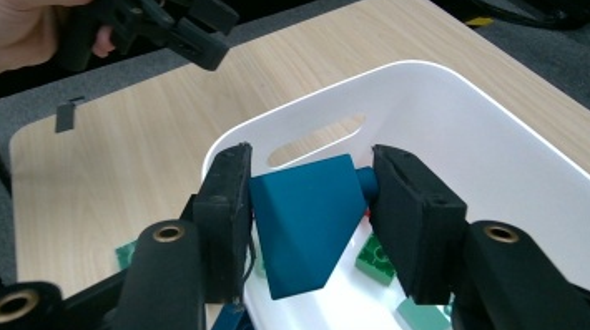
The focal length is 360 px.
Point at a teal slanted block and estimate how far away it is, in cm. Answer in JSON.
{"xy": [306, 219], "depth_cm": 8.9}
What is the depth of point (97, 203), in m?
0.368
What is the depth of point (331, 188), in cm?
8.5
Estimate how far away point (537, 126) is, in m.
0.389
